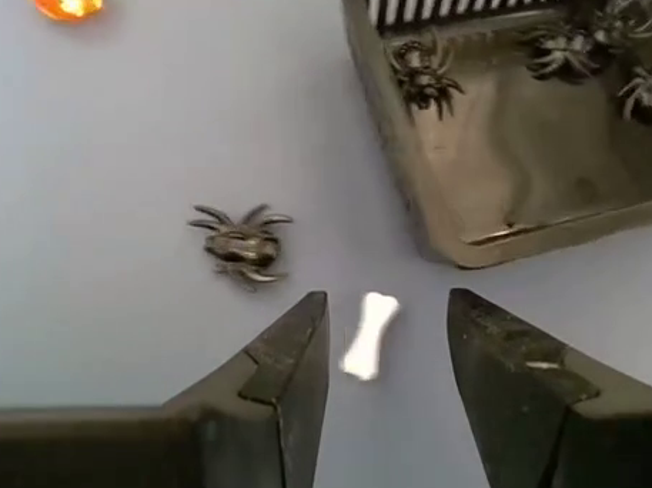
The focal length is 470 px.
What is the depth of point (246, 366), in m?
0.070
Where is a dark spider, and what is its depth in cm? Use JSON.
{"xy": [241, 239], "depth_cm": 14.3}
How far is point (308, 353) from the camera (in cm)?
7.9
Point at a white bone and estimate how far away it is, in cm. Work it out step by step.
Position in the image: (370, 334)
Endpoints: (356, 377), (383, 294)
Apparent span = sqrt((383 - 356)^2 + (377 - 294)^2) = 87 px
True span ≈ 2.5 cm
Distance = focal length * true span / apparent span = 470 * 2.5 / 87 = 13.5 cm
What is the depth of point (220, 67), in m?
0.165
